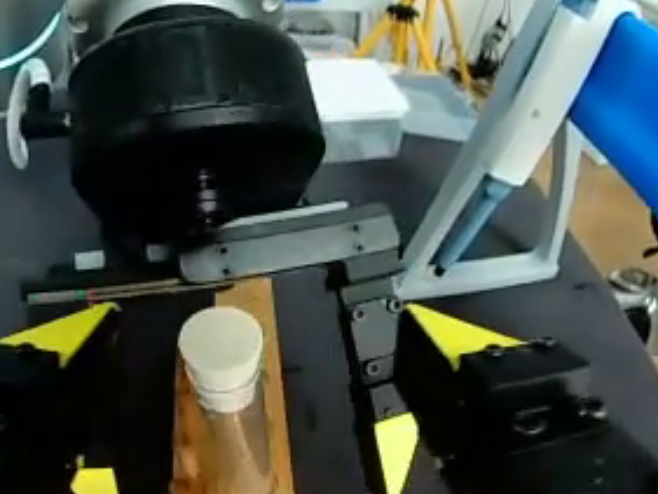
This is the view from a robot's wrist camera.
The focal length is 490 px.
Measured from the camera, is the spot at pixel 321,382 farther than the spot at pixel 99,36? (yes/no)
Yes.

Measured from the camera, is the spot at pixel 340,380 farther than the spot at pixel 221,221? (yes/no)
Yes.

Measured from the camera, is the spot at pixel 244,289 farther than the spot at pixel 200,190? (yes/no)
Yes.

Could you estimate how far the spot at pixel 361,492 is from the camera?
About 298 mm.

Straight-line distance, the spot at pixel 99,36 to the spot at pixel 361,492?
About 302 mm.

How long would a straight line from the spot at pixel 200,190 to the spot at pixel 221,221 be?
About 10 mm.

